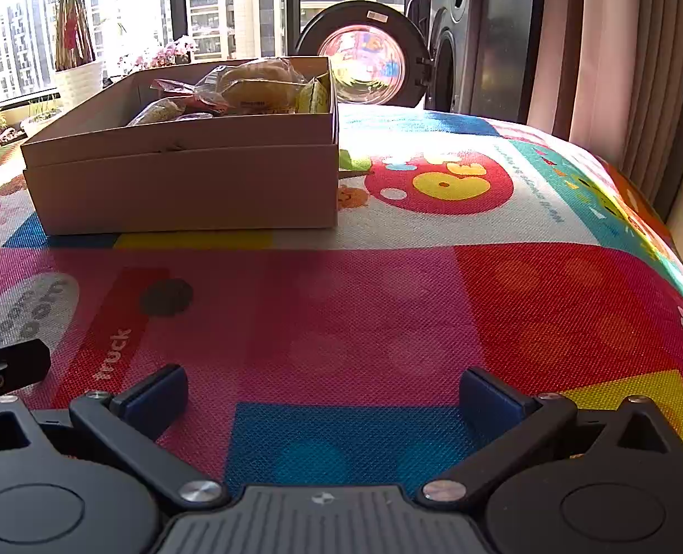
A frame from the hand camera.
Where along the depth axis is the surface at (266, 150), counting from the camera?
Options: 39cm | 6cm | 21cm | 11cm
21cm
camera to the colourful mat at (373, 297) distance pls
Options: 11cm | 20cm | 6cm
20cm
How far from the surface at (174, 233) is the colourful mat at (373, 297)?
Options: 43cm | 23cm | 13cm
13cm
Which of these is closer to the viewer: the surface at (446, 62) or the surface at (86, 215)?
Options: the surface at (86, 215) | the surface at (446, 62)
the surface at (86, 215)
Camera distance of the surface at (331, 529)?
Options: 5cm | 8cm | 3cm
5cm
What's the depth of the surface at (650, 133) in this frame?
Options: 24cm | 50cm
50cm
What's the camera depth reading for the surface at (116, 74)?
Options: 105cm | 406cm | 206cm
206cm
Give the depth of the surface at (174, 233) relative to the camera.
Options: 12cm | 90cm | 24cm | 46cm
24cm
